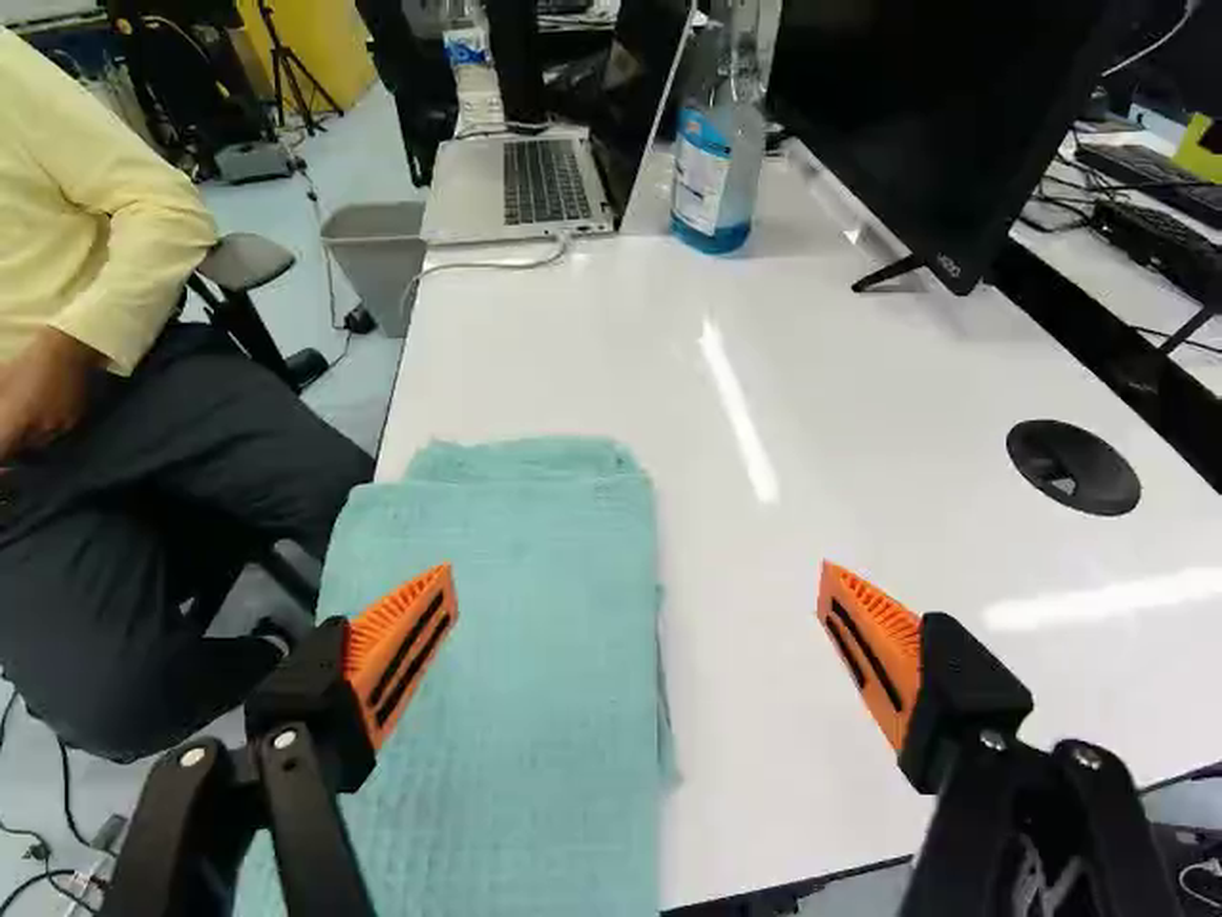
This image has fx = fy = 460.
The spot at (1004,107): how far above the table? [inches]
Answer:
6.4
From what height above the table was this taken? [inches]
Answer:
9.9
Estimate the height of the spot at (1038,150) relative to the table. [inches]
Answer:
5.8
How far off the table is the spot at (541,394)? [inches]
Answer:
0.0
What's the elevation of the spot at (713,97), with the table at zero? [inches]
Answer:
5.3
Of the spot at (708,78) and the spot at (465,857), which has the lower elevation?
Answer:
spot at (465,857)
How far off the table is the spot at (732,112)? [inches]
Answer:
5.0
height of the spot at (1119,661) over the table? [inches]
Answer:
0.0
